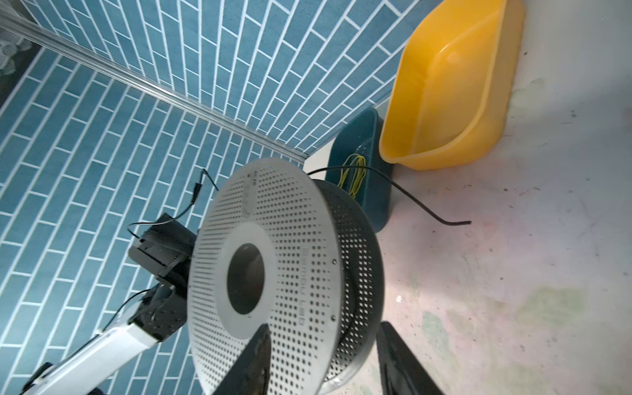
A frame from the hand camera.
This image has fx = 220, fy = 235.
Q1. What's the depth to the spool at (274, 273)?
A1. 16.6 cm

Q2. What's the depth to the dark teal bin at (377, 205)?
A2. 38.0 cm

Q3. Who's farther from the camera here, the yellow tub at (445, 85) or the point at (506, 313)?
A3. the yellow tub at (445, 85)

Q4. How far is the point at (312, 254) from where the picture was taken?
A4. 14.5 cm

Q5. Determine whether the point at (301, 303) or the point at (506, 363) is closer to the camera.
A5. the point at (301, 303)

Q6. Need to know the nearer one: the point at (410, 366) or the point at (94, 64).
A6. the point at (410, 366)

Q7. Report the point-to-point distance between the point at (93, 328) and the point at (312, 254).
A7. 83.0 cm

